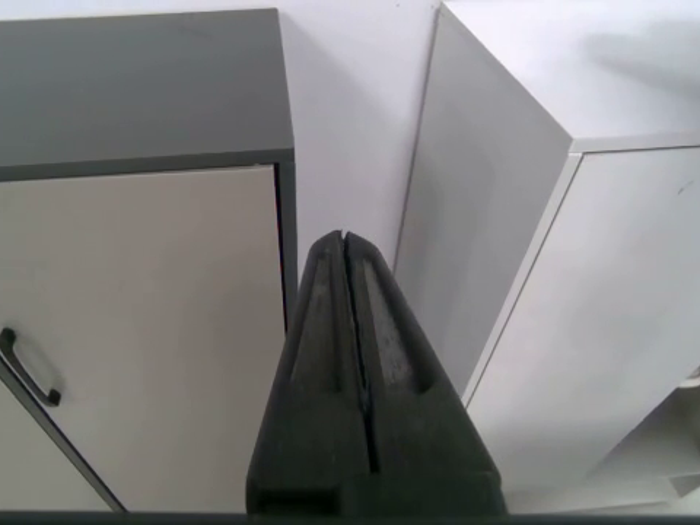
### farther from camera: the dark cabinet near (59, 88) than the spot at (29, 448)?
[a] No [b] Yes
a

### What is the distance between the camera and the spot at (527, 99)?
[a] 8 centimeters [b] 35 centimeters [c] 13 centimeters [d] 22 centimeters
b

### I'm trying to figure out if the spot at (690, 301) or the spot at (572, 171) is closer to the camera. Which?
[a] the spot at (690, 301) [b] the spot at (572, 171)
b

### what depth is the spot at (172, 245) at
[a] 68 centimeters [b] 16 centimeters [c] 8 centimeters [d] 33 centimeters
d

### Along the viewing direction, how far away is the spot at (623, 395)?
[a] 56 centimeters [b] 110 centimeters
a

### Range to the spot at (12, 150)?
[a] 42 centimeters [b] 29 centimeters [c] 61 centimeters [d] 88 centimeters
b

